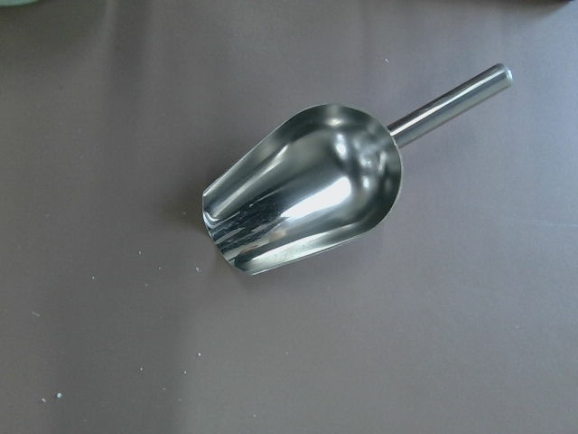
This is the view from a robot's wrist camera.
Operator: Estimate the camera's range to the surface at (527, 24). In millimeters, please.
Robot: 353
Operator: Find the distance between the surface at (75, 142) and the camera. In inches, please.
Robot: 12.2
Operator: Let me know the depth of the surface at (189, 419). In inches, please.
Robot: 12.0
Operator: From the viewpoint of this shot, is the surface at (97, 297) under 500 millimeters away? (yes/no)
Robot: Yes.
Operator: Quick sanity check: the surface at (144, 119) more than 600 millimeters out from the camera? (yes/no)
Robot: No.
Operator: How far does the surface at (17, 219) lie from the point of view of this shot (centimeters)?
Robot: 30.2
